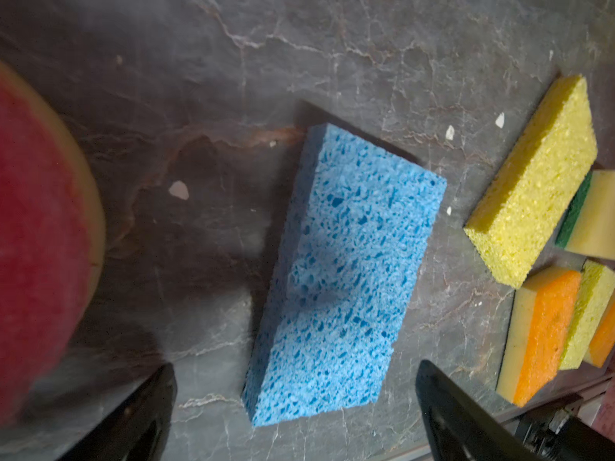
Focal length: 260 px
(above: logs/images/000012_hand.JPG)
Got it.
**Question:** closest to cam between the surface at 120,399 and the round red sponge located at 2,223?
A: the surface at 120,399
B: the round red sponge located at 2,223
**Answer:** B

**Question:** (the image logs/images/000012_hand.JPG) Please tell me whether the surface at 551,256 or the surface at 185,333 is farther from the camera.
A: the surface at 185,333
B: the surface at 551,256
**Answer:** B

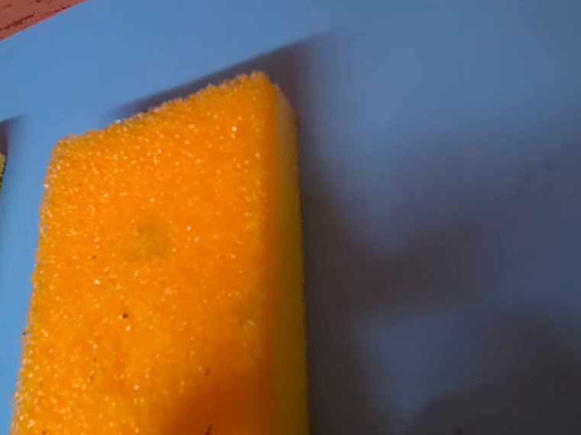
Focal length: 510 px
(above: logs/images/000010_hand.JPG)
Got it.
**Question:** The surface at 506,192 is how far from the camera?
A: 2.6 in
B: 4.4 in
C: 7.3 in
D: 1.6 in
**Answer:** B

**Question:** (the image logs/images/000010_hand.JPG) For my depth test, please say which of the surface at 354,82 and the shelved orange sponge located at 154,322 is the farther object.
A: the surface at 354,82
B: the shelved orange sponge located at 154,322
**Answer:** A

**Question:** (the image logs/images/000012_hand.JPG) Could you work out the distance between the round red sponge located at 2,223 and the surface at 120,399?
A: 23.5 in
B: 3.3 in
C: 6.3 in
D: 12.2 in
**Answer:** B

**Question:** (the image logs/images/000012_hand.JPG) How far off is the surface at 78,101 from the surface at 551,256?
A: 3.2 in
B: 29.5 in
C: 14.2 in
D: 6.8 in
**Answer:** C

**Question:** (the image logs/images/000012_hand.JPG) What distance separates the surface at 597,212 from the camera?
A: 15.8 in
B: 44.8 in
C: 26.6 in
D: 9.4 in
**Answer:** D

